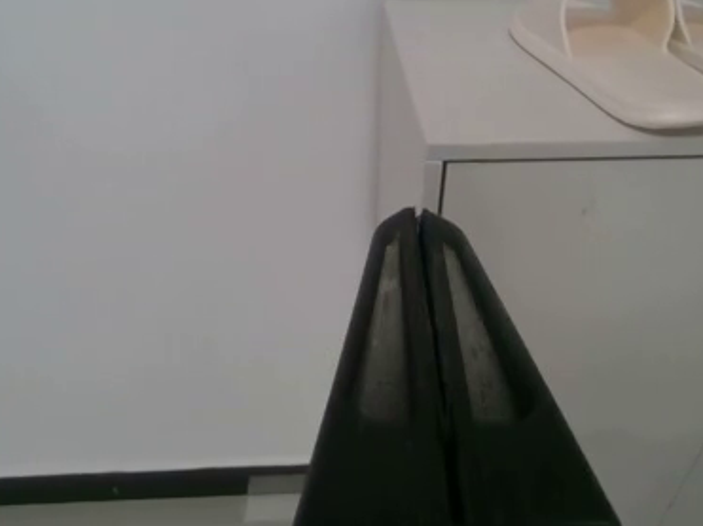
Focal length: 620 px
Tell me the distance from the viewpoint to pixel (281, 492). 33.7 inches
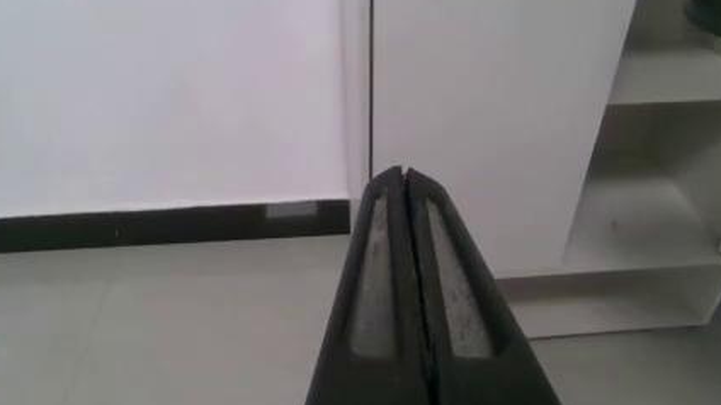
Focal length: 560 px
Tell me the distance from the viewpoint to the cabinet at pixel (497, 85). 19.2 inches
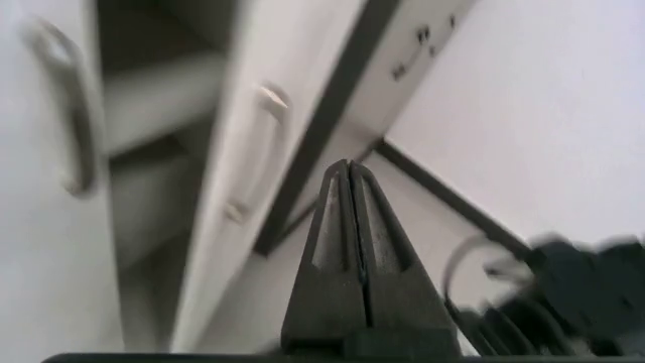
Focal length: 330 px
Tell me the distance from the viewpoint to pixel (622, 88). 32.0 inches
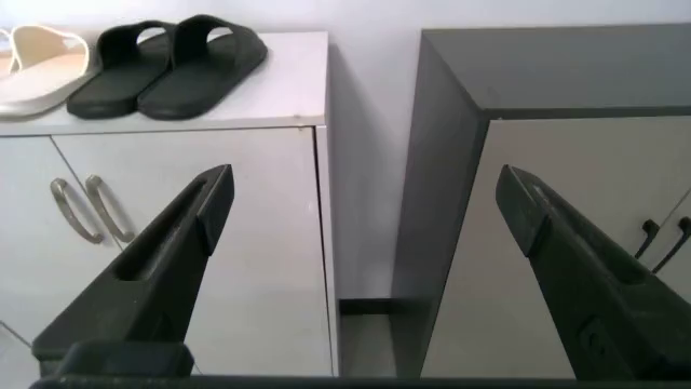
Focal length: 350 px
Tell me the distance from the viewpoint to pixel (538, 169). 13.5 inches
